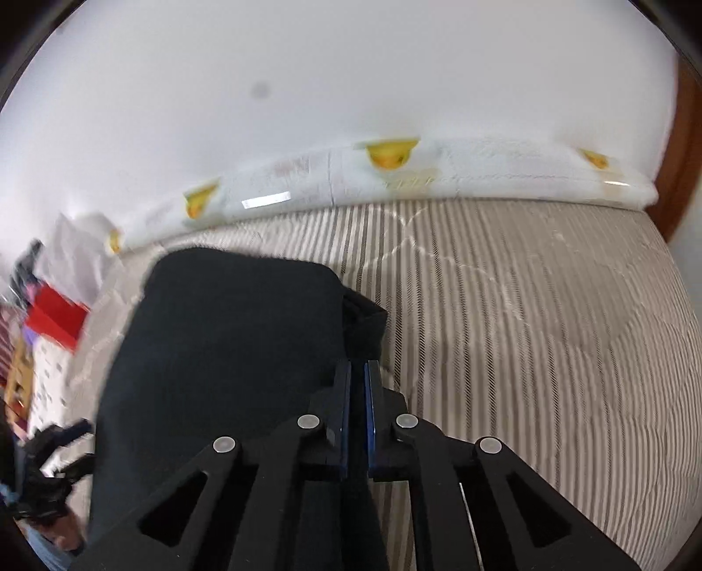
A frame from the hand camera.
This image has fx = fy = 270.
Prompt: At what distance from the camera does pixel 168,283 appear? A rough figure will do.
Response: 8 in

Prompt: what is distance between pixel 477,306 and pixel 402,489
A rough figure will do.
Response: 6 in

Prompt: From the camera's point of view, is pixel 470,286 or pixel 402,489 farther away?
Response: Pixel 470,286

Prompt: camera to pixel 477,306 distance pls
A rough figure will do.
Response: 8 in

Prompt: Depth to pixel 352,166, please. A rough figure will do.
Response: 10 in

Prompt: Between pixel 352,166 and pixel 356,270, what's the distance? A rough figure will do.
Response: 4 in

